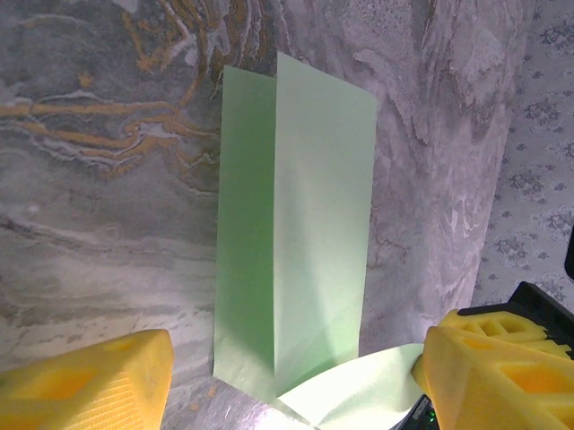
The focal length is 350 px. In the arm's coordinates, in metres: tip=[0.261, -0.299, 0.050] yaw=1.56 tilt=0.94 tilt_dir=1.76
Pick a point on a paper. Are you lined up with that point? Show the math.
Paper: at (298, 130)
Where the gripper would land if it went straight down: (207, 305)
Offset right in the image ≈ 0.027 m
Offset up in the image ≈ 0.054 m
Image right, in the arm's axes = (cos(yaw), sin(yaw)) = (cos(1.56), sin(1.56)) = (0.011, 1.000)
Image up, in the arm's axes = (-sin(yaw), cos(yaw)) = (-1.000, 0.011)
Move = offset right × image right + offset up × image up = 0.027 × (0.011, 1.000) + 0.054 × (-1.000, 0.011) = (-0.054, 0.028) m
Target = tip + move = (0.261, -0.299) + (-0.054, 0.028) = (0.207, -0.271) m
Length of the move = √((-0.054)² + 0.028²) = 0.061 m
Lined up (within 0.02 m)? 0.061 ≥ 0.02, so no
